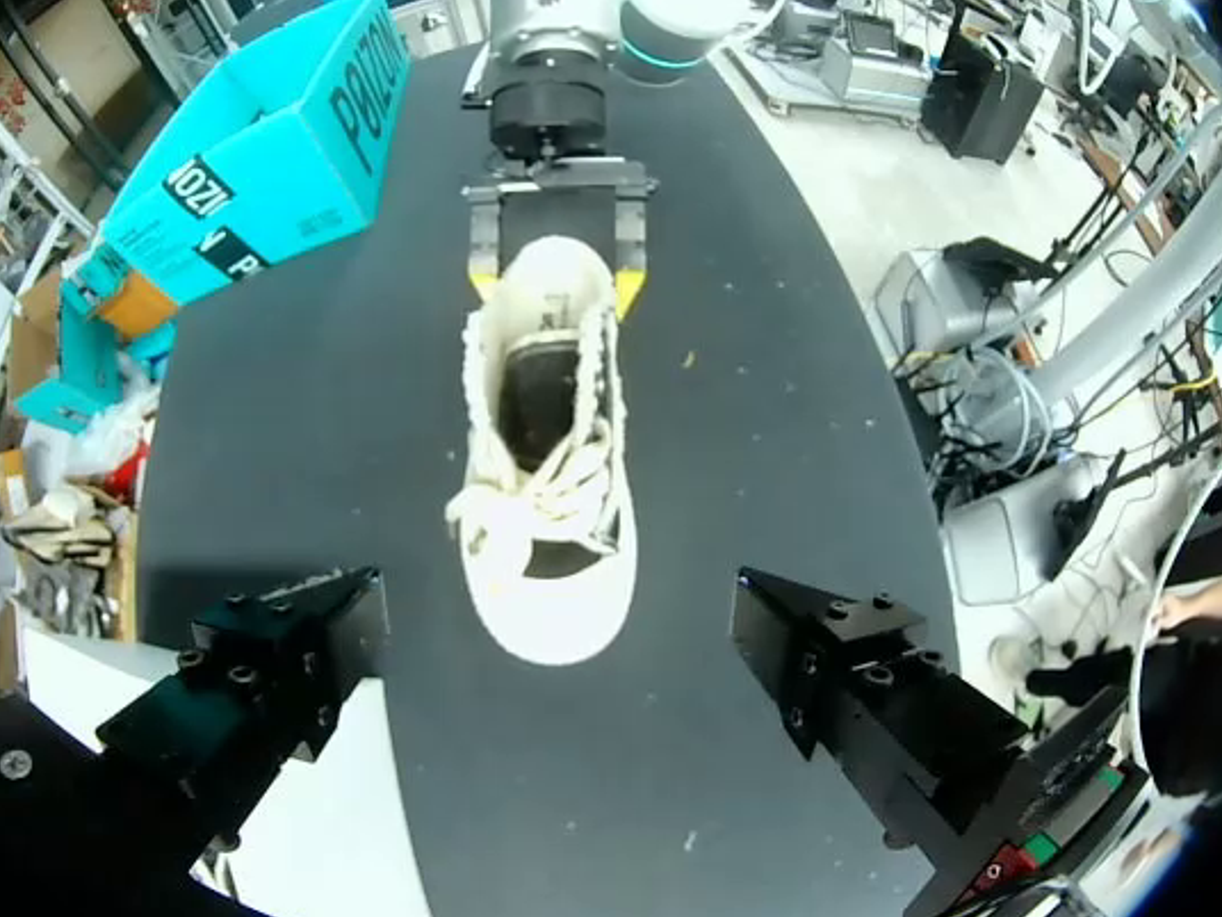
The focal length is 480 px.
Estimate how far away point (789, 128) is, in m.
1.437
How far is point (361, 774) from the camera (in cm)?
21.9
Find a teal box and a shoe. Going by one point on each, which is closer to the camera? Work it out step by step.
Teal box: pixel (265, 169), depth ≈ 32.5 cm
Shoe: pixel (539, 516), depth ≈ 21.5 cm
Compare the depths: 21.5 < 32.5
Answer: shoe
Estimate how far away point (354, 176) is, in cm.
38.9
